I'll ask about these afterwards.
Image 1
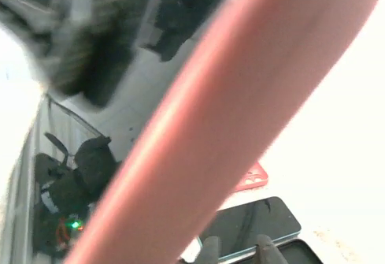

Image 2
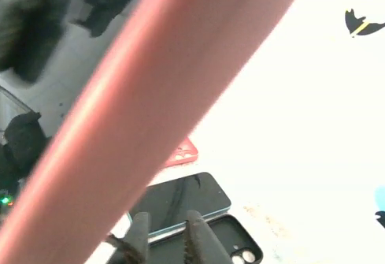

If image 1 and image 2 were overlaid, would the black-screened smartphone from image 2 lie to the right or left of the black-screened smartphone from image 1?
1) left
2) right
1
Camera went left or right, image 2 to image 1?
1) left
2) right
1
